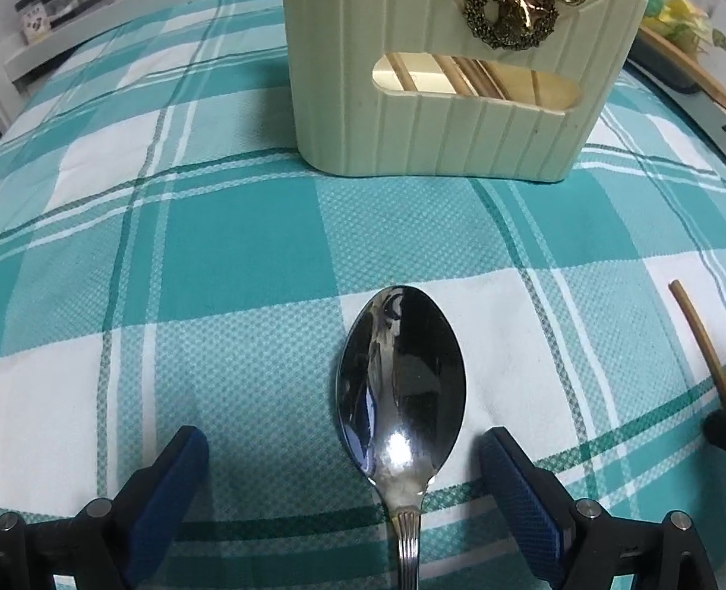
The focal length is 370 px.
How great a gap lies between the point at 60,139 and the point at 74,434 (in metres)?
0.257

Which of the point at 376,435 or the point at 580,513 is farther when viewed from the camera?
the point at 376,435

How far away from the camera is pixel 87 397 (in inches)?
4.28

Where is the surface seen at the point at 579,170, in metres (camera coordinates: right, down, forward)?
(0.137, -0.081, 0.194)

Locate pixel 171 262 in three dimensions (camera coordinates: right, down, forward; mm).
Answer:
(-81, -15, 142)

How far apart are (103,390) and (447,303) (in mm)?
137

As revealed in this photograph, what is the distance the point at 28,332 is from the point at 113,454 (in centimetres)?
8.6

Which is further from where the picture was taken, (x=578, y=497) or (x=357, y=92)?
(x=357, y=92)

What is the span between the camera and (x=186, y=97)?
22.0 centimetres

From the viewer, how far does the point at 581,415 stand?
0.376 ft

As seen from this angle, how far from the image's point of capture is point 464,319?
5.25 inches

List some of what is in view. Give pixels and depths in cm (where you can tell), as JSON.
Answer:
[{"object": "chopstick", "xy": [707, 350]}, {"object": "steel spoon", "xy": [401, 409], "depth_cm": 10.5}, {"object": "cream utensil holder", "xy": [458, 58]}]

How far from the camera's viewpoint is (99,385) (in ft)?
0.367

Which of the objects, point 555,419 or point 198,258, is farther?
point 198,258

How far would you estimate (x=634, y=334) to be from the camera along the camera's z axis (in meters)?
0.135

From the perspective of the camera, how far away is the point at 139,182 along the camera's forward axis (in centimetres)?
17.0

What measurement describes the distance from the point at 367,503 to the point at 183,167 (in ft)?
0.606

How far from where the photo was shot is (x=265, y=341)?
0.126 metres
